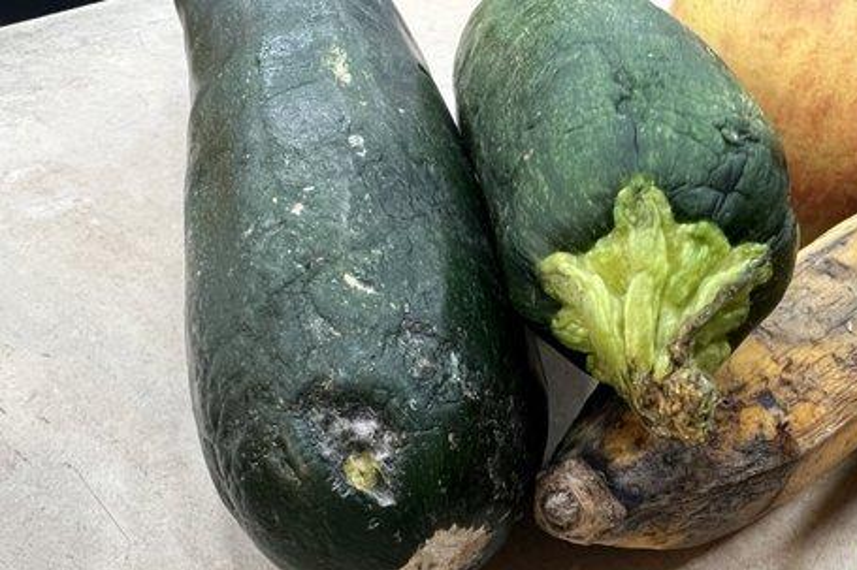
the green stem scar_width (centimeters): 4.8
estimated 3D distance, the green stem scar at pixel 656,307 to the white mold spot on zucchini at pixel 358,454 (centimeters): 6.2
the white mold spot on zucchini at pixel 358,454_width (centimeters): 1.4
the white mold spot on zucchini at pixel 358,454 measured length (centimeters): 2.3
